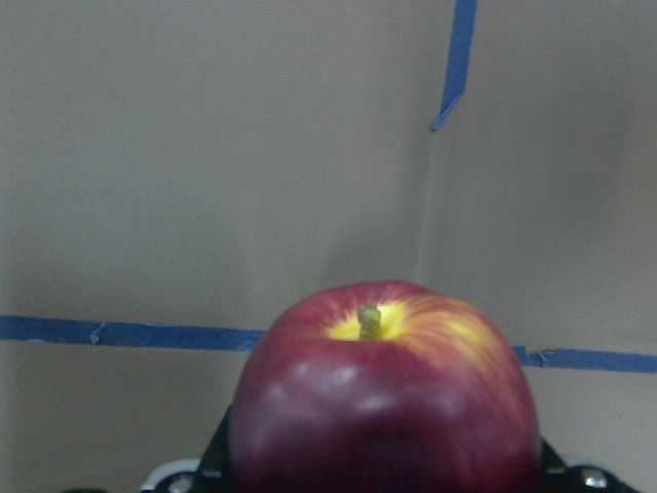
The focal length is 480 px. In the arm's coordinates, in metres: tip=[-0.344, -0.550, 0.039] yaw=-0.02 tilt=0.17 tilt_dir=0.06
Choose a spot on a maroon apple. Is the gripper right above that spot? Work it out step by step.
Maroon apple: pixel (380, 385)
Spot straight below the gripper: (368, 419)
Error right in the image ≈ -0.005 m (measured parallel to the ground, though from here the point appears right of the landing spot)
Error up in the image ≈ 0.025 m
Image right, in the arm's axes = (cos(yaw), sin(yaw)) = (cos(-0.02), sin(-0.02)) = (1.000, -0.020)
Image up, in the arm's axes = (-sin(yaw), cos(yaw)) = (0.020, 1.000)
Move = error right × image right + error up × image up = -0.005 × (1.000, -0.020) + 0.025 × (0.020, 1.000) = (-0.005, 0.025) m
Target = tip + move = (-0.344, -0.550) + (-0.005, 0.025) = (-0.349, -0.525) m
Distance to move = √((-0.005)² + 0.025²) = 0.025 m
Lined up (within 0.02 m)? 0.025 ≥ 0.02, so no
